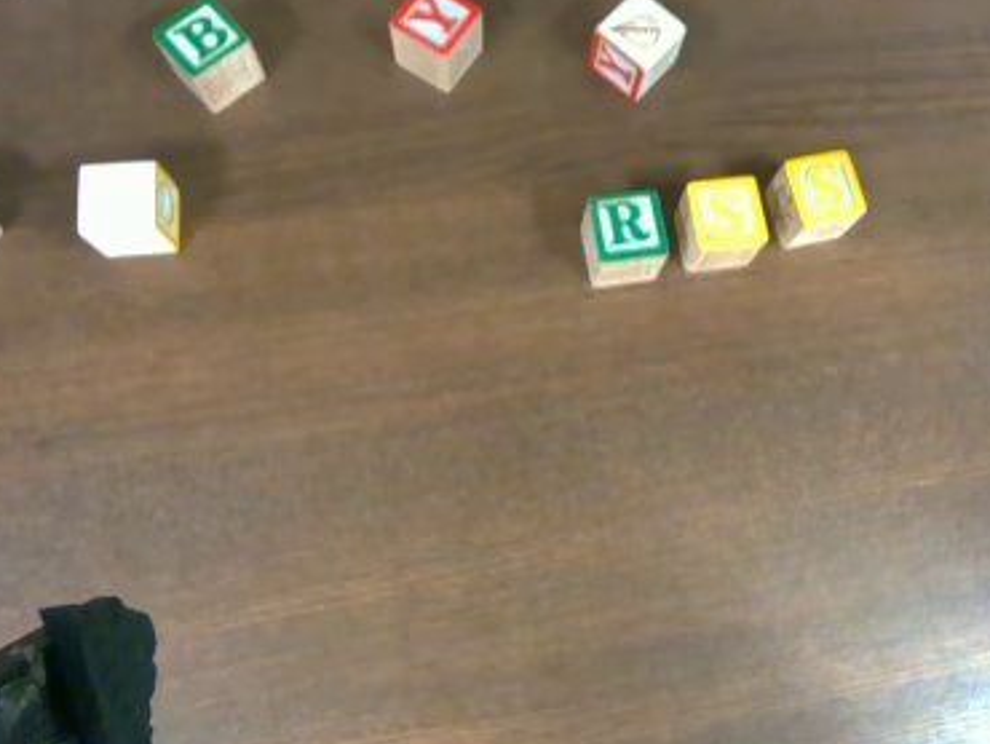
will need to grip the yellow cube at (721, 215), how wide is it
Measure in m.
0.036 metres
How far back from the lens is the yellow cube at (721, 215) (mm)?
364 millimetres
